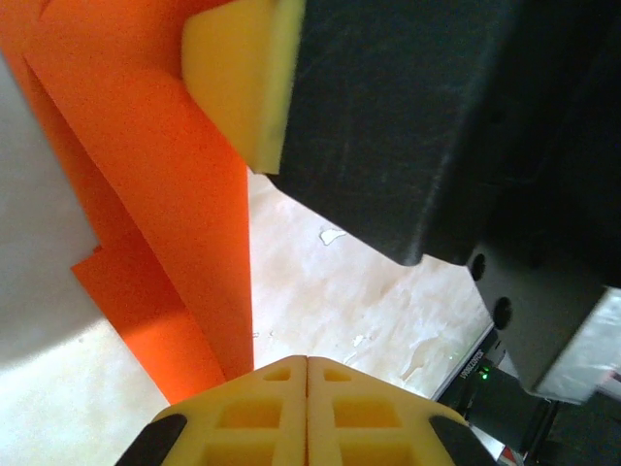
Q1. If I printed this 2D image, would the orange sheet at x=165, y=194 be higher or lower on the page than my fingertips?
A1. higher

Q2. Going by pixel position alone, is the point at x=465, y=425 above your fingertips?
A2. no

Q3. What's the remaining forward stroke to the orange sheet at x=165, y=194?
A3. about 20 millimetres

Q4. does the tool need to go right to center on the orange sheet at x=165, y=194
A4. no

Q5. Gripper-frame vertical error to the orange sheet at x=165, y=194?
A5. 40 millimetres up

